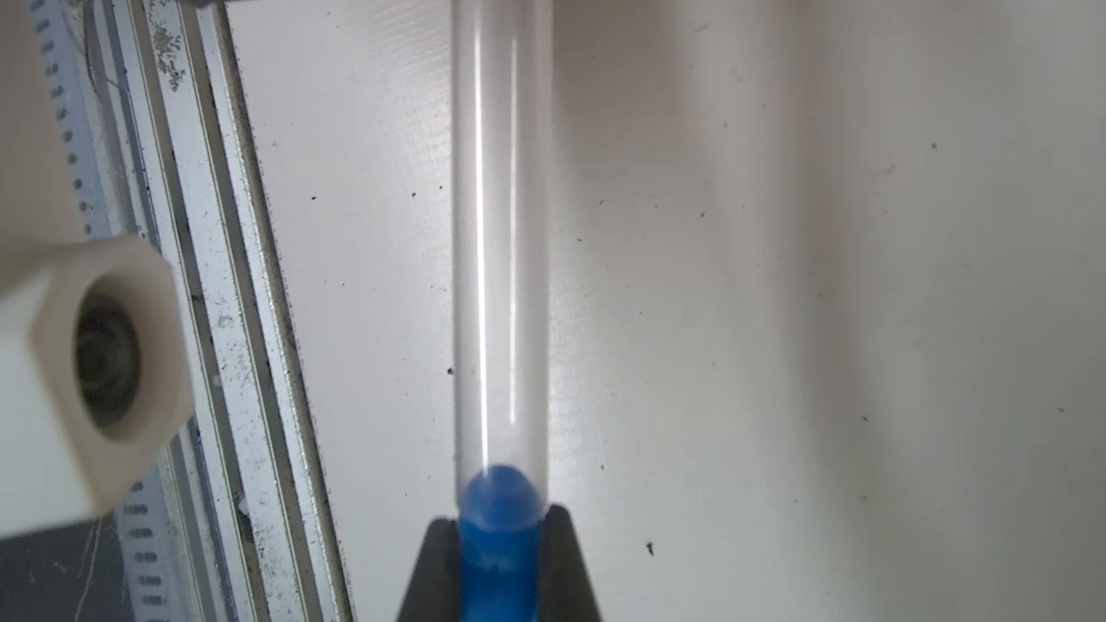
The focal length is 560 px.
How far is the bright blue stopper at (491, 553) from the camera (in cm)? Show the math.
Actual size: about 1.2 cm
Opposite edges: (460, 552), (537, 555)
Apparent size = sqrt((537 - 460)^2 + (555 - 552)^2) = 77 px
Distance = focal length * actual size / apparent size = 560 * 1.2 / 77 = 8.7 cm
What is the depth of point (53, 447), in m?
0.064
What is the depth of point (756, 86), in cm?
16.9
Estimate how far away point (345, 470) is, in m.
0.233
